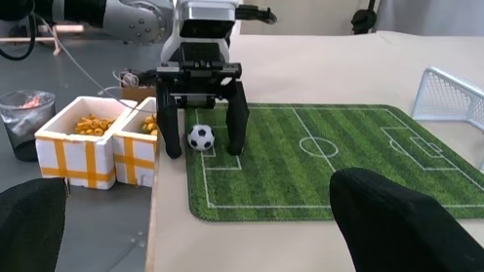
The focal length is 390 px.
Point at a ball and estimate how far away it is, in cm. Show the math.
Location: (201, 138)
Endpoints: (187, 137), (214, 137)
Span in pixels = 214 − 187 = 27 px
True span ≈ 2.3 cm
Depth = focal length × true span ÷ span in pixels = 390 × 2.3 ÷ 27 = 33.2 cm
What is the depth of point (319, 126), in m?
0.379
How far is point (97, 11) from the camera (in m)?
0.393
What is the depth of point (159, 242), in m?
0.236
